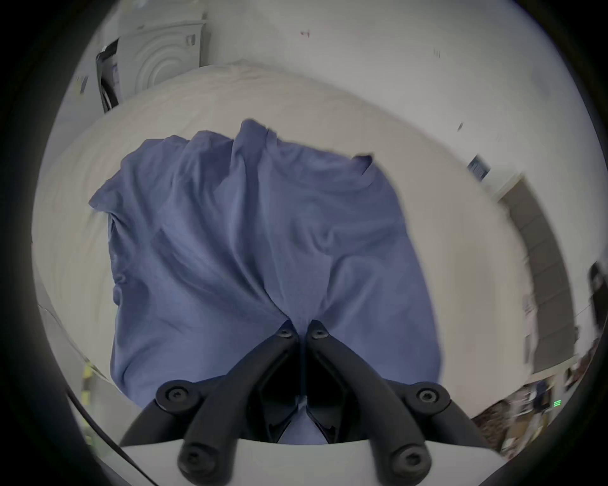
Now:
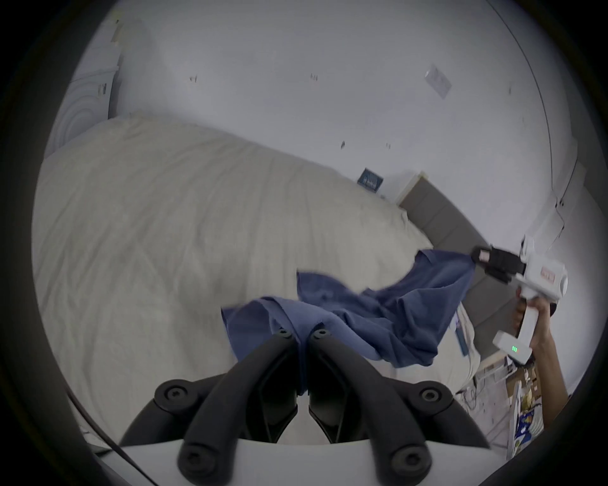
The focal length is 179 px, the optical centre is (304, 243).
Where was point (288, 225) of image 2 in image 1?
[446, 198]
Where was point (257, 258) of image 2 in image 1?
[439, 225]
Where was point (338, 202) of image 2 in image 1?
[464, 184]
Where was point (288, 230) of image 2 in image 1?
[448, 203]
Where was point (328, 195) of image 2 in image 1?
[457, 176]
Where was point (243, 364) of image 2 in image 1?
on the gripper
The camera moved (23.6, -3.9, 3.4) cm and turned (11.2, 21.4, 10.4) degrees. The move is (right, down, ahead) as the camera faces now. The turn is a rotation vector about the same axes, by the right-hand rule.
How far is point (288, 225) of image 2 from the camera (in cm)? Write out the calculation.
In image 1: (446, 198)
Lens distortion: too large to triangulate
Depth: about 46.4 cm
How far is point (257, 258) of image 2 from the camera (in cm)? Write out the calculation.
In image 1: (439, 225)
Lens distortion: too large to triangulate
Depth: about 34.8 cm
